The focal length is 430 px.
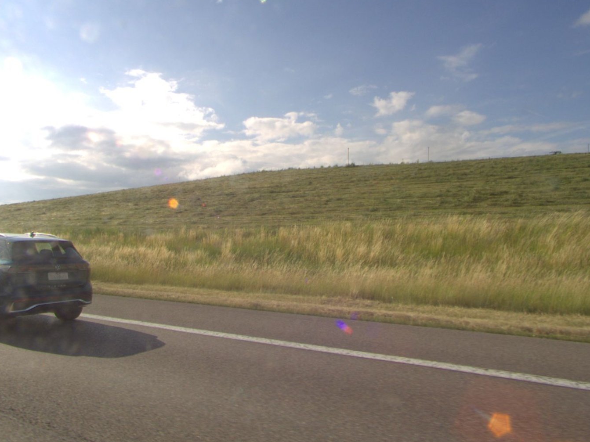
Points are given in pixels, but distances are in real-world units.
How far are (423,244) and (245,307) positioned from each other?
13.0 m

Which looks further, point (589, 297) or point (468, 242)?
point (468, 242)

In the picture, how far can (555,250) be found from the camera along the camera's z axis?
18.8m

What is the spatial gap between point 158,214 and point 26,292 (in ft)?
139

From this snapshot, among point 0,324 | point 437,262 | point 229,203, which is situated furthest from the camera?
point 229,203

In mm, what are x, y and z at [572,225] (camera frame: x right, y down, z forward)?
(13040, 259, 21915)

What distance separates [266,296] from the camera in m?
12.4

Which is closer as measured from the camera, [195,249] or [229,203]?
[195,249]

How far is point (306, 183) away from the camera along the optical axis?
65.0m

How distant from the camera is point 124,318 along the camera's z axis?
328 inches

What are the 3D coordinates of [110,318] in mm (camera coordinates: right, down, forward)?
(-3672, 1867, 8191)

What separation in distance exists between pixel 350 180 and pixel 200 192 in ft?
77.8

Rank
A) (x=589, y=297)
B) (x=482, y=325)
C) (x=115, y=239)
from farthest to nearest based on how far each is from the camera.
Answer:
(x=115, y=239), (x=589, y=297), (x=482, y=325)

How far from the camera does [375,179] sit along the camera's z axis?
60.2 m

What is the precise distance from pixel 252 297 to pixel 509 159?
67.3 m

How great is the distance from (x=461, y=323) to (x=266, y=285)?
22.6 feet

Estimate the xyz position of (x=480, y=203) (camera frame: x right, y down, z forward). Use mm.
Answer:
(14236, -1245, 35209)

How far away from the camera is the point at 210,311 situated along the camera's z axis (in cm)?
940

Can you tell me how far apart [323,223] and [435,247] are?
13.8 m

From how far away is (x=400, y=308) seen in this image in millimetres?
10651

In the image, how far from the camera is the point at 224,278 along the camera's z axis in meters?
14.7

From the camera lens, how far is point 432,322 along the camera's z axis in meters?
8.58

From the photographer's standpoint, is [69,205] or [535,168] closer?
[535,168]
